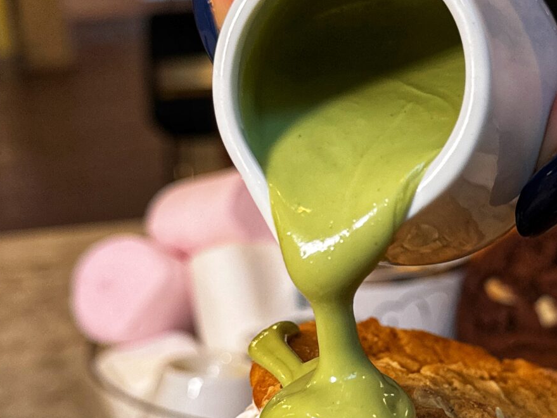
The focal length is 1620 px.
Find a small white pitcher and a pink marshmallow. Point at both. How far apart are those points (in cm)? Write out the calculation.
Small white pitcher: at (490, 81), depth ≈ 22.9 cm
Pink marshmallow: at (204, 214), depth ≈ 46.5 cm
Offset across the image ≈ 7.2 cm
Depth offset = 46.5 - 22.9 = 23.6 cm
Straight-line distance = √(offset across the image² + depth offset²) = √(7.2² + 23.6²) = 24.7 cm
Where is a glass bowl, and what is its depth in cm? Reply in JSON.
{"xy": [166, 415], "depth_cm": 37.9}
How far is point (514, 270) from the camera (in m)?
0.41
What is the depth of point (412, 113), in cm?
25.7
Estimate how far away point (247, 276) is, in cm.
42.4
